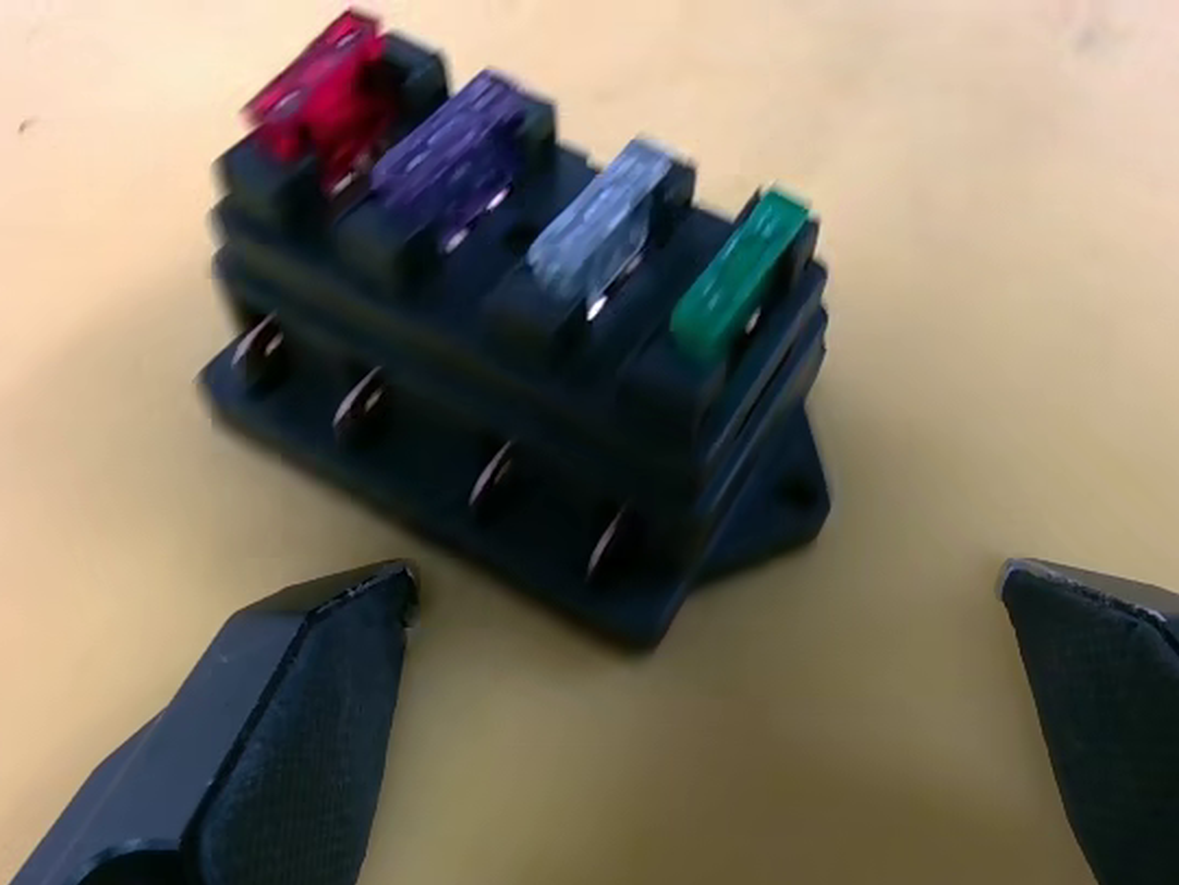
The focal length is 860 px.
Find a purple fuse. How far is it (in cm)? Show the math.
Location: (452, 168)
Opposite edges: (426, 123), (500, 197)
Span in the image = √((500 - 426)² + (197 - 123)²) = 105 px
Real span ≈ 1.1 cm
Distance = focal length × real span / span in the image = 860 × 1.1 / 105 = 9.0 cm
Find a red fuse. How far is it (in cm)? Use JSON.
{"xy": [321, 107], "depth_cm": 9.4}
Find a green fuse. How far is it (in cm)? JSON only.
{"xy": [724, 295], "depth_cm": 8.4}
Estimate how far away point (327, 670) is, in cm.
7.4
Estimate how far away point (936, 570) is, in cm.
10.8
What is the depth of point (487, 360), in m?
0.089
